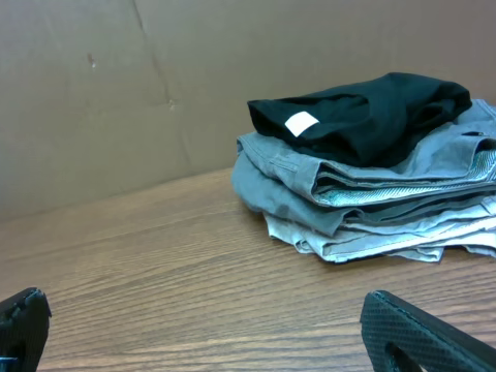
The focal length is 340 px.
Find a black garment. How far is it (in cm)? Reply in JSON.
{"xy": [376, 114], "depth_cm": 35.3}
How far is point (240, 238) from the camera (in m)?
0.433
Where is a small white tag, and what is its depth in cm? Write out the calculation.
Pixel: (298, 123)
Edge pixels: (288, 130), (310, 115)
Size in the image = sqrt((310 - 288)^2 + (130 - 115)^2) = 27 px
Real size ≈ 3.3 cm
Depth = focal length * real size / size in the image = 340 * 3.3 / 27 = 41.6 cm
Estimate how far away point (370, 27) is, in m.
0.527
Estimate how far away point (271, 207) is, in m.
0.374
